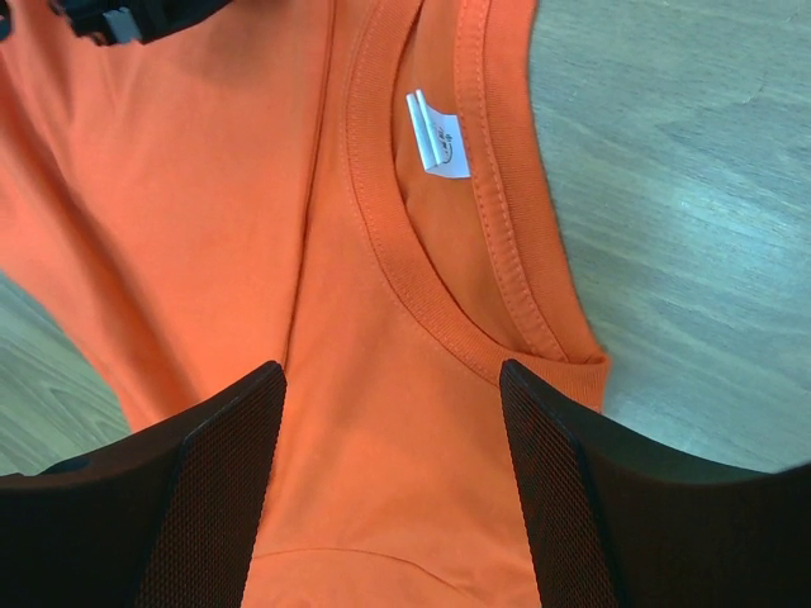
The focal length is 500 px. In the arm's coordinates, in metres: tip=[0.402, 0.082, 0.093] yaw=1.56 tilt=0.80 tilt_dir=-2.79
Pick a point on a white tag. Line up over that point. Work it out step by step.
White tag: at (437, 132)
Spot straight below the gripper: (454, 331)
Gap right in the picture ~ -0.001 m
Gap up in the picture ~ 0.078 m
Picture right, in the arm's axes = (cos(yaw), sin(yaw)) = (cos(1.56), sin(1.56)) = (0.011, 1.000)
Picture up, in the arm's axes = (-sin(yaw), cos(yaw)) = (-1.000, 0.011)
Move = gap right * picture right + gap up * picture up = -0.001 * (0.011, 1.000) + 0.078 * (-1.000, 0.011) = (-0.078, 0.000) m
Goal = tip + move = (0.402, 0.082) + (-0.078, 0.000) = (0.324, 0.082) m
Distance to move = sqrt((-0.078)**2 + 0.000**2) = 0.078 m
Lined up before the move (within 0.02 m)? 0.078 >= 0.02, so no
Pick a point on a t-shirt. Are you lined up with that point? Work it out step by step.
T-shirt: at (223, 208)
Spot straight below the gripper: (454, 331)
Gap right in the picture ~ -0.121 m
Gap up in the picture ~ 0.057 m
Picture right, in the arm's axes = (cos(yaw), sin(yaw)) = (cos(1.56), sin(1.56)) = (0.011, 1.000)
Picture up, in the arm's axes = (-sin(yaw), cos(yaw)) = (-1.000, 0.011)
Move = gap right * picture right + gap up * picture up = -0.121 * (0.011, 1.000) + 0.057 * (-1.000, 0.011) = (-0.058, -0.120) m
Goal = tip + move = (0.402, 0.082) + (-0.058, -0.120) = (0.344, -0.038) m
Distance to move = sqrt((-0.058)**2 + (-0.120)**2) = 0.133 m
Lined up (within 0.02 m)? 0.133 >= 0.02, so no
